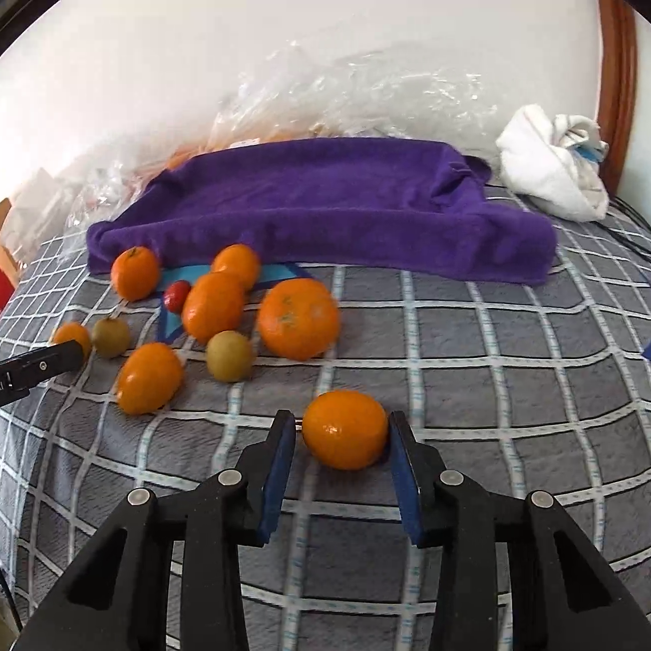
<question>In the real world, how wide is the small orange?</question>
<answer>3.1cm</answer>
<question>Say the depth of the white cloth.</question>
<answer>That's 21.0cm.</answer>
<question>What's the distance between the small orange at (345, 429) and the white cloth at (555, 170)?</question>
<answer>It comes to 30.4cm.</answer>
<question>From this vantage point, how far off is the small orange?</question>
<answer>Roughly 10.3cm.</answer>
